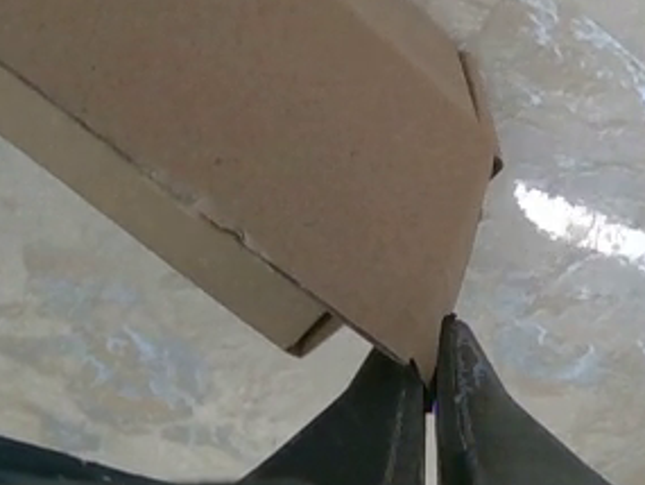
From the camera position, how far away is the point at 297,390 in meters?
0.270

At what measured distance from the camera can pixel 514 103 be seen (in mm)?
233

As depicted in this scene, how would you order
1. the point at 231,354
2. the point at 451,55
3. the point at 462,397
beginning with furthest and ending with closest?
1. the point at 231,354
2. the point at 451,55
3. the point at 462,397

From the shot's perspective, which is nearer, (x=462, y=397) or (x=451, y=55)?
(x=462, y=397)

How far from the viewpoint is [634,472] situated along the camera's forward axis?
270 millimetres

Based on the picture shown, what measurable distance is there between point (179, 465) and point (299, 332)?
136 millimetres

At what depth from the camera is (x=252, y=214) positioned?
13.2cm

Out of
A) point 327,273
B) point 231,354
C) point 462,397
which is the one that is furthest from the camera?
point 231,354

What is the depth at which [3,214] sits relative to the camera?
0.844 feet

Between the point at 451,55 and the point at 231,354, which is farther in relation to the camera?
the point at 231,354

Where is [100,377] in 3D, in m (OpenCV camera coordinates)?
(-0.064, 0.040, 0.273)

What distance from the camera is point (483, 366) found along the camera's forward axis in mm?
118

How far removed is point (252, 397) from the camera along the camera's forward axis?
272 mm

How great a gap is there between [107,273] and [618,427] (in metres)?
0.158

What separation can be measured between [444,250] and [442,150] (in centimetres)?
1.9

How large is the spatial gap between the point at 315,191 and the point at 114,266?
0.137 m

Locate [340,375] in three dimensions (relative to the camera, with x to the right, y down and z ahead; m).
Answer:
(0.006, 0.039, 0.266)

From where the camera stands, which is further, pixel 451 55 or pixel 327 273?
pixel 451 55

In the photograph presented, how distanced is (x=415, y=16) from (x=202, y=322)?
107 millimetres

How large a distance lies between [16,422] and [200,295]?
0.071 metres

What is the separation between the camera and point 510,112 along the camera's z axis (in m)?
0.234

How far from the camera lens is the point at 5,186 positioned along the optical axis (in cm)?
25.5

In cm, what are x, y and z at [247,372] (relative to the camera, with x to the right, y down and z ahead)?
(-2.1, 3.8, 26.9)
